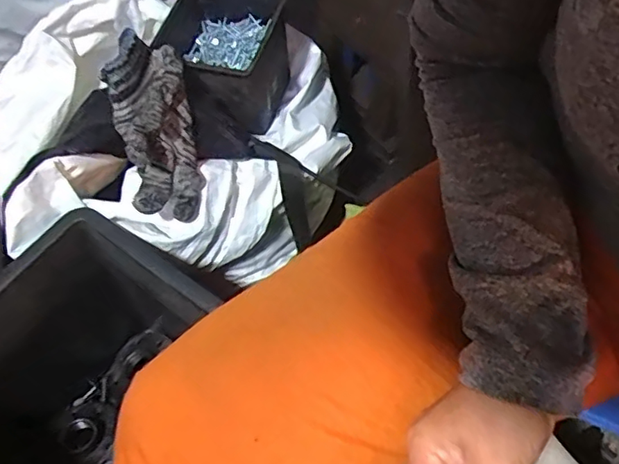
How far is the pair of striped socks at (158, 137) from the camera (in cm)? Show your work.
Edges: (138, 37), (173, 218)
Real size: about 18.9 cm
Size in pixels = sqrt((173 - 138)^2 + (218 - 37)^2) = 184 px
Focal length: about 550 px
Distance from the camera = focal length * real size / size in pixels = 550 * 18.9 / 184 = 56.5 cm
